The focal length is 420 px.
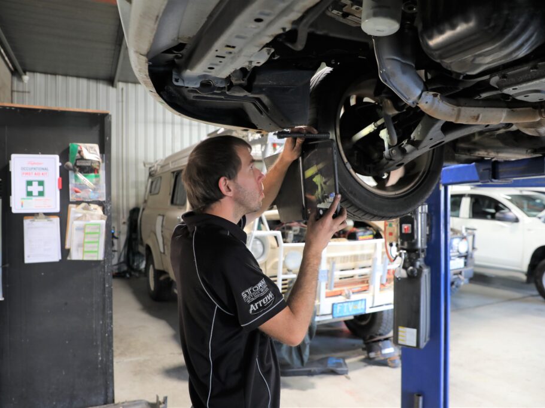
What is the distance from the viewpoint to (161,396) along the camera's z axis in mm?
3144

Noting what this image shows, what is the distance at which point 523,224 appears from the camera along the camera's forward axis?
20.7ft

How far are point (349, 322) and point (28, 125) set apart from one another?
367 cm

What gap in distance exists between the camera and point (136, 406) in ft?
9.23

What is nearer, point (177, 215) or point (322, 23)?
point (322, 23)

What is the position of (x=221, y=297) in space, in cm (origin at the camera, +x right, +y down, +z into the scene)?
(-16, 30, 132)

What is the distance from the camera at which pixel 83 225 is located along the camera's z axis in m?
2.68

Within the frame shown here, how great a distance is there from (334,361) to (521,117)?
9.55 ft

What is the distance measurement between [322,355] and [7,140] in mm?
3200

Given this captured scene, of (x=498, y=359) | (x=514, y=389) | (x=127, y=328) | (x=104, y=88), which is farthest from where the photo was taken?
(x=104, y=88)

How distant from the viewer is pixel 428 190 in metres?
2.02

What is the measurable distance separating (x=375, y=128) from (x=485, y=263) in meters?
5.94

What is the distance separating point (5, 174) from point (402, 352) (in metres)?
2.68

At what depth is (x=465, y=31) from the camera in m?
0.95

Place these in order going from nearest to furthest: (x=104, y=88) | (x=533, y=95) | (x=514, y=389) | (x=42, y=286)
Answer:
(x=533, y=95) < (x=42, y=286) < (x=514, y=389) < (x=104, y=88)

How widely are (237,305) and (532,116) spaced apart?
1.09 metres

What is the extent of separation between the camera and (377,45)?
1125mm

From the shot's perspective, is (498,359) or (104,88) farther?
(104,88)

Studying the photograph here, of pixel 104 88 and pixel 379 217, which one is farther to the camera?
pixel 104 88

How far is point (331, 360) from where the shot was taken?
3739 millimetres

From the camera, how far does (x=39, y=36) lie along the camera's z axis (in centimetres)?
682

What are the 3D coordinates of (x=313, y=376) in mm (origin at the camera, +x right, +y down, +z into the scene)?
(352, 1476, 3577)

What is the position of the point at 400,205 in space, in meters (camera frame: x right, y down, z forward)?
(0.57, 0.01, 1.89)
